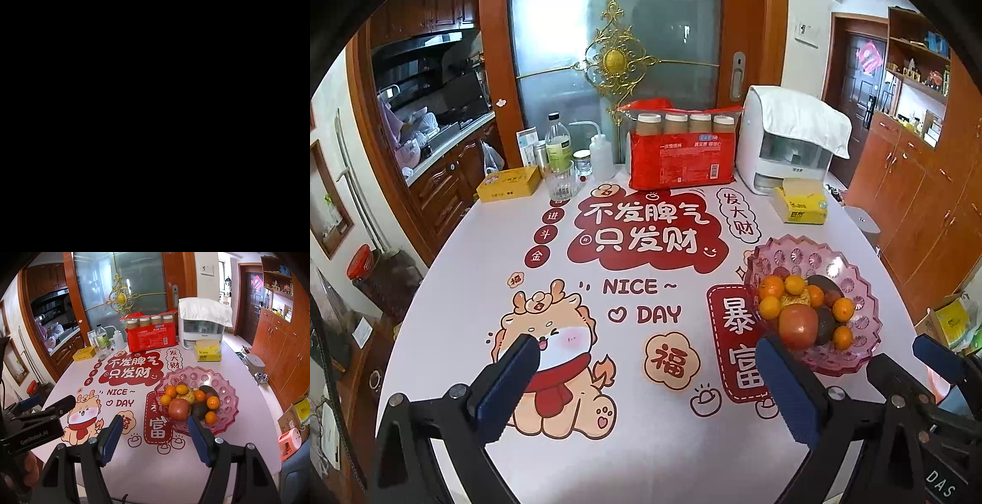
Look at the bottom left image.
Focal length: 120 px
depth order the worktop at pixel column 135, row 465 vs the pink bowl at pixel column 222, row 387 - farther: The pink bowl
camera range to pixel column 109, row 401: 44 cm
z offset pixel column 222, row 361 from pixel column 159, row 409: 23 cm
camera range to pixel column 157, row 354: 64 cm
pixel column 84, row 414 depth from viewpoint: 41 cm
